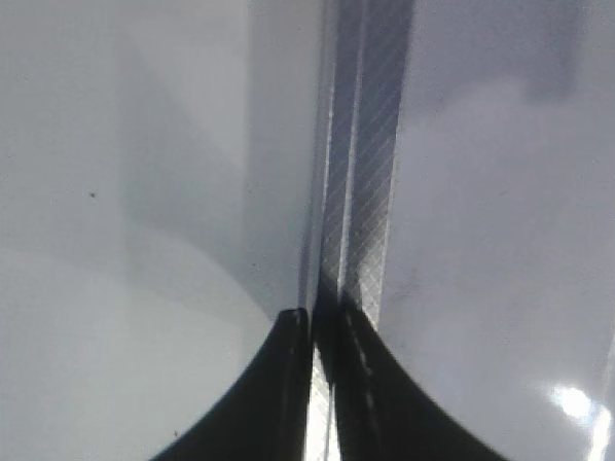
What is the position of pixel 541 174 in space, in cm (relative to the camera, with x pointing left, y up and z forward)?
(-5.7, 1.4, 12.2)

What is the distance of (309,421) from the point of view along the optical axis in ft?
0.406

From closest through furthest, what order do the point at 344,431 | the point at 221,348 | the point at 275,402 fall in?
the point at 275,402 < the point at 344,431 < the point at 221,348

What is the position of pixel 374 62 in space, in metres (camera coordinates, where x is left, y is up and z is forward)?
(-0.014, 0.036, 0.107)

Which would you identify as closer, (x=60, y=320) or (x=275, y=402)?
(x=275, y=402)

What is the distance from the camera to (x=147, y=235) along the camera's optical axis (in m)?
0.112

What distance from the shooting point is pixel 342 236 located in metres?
0.117

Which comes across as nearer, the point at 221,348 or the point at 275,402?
the point at 275,402

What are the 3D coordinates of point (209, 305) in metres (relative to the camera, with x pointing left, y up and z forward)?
(0.023, -0.018, 0.120)

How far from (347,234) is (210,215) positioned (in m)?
0.031

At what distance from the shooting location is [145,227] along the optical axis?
111 millimetres

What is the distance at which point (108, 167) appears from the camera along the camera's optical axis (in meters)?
0.105

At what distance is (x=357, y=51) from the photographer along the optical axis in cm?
10.6

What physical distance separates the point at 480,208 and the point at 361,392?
0.200 feet

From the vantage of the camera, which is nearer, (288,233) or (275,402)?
(275,402)

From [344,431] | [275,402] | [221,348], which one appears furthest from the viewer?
[221,348]

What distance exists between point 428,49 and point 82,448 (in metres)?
0.125

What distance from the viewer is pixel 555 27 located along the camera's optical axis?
0.360 feet

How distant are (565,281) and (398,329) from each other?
1.80 inches

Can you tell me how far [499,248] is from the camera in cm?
12.7

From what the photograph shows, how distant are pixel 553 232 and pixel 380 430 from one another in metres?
0.081

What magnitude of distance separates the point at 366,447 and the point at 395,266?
0.188ft

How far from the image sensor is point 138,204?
109mm
